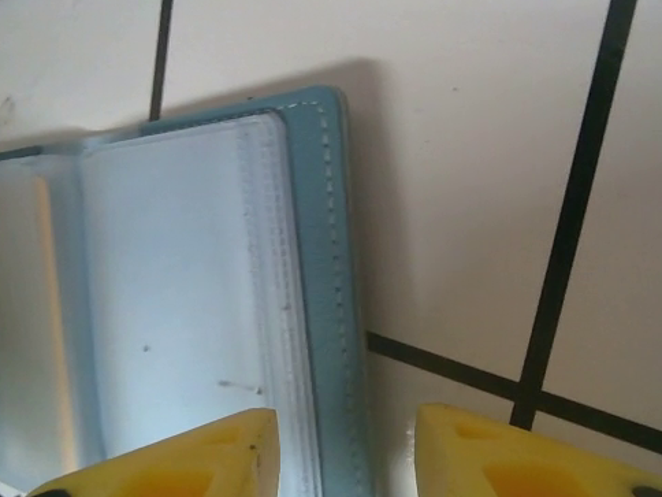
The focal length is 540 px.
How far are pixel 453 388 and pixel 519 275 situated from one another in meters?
0.025

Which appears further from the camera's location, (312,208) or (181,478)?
(312,208)

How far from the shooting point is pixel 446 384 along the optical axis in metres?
0.105

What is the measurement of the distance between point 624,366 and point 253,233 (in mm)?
70

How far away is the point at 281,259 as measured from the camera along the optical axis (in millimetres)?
106

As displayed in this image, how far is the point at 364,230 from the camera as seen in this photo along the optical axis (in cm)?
11.0

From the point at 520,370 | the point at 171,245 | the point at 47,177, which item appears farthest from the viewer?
the point at 47,177

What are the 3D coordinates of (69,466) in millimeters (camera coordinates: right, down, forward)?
(-71, 59, 147)

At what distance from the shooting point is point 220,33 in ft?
0.399

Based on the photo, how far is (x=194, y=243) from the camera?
0.380 feet

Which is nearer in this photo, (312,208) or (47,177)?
(312,208)

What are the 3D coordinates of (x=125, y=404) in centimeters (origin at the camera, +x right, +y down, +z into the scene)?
(-5.1, 3.8, 13.4)

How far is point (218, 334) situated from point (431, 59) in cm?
7.0

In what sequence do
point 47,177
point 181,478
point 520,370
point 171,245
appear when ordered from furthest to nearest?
1. point 47,177
2. point 171,245
3. point 520,370
4. point 181,478

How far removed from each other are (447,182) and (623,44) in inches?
1.41

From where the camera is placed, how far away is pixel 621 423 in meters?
0.090

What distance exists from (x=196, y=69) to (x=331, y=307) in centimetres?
6.7

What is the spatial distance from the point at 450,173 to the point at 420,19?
0.096ft

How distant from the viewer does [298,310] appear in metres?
0.105

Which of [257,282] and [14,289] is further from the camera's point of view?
[14,289]

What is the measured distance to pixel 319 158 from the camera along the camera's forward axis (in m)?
0.100

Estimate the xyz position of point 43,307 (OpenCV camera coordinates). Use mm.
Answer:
(-78, 16, 146)

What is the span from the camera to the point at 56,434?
0.487 feet
